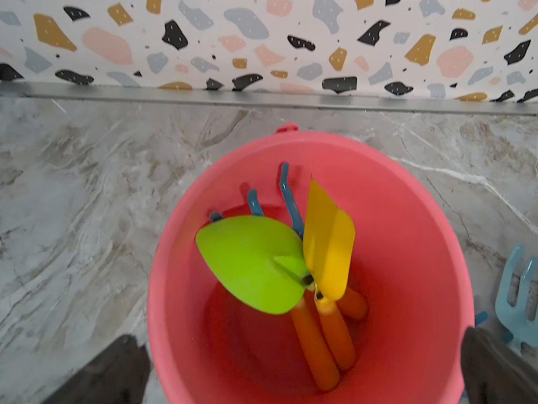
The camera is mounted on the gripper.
Query: How far sideways must you move the gripper to be aligned with the pink bucket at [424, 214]?
Result: Right 9.2 centimeters
Query: tcp to the pink bucket along the approach axis, how far
Result: 14.3 centimeters
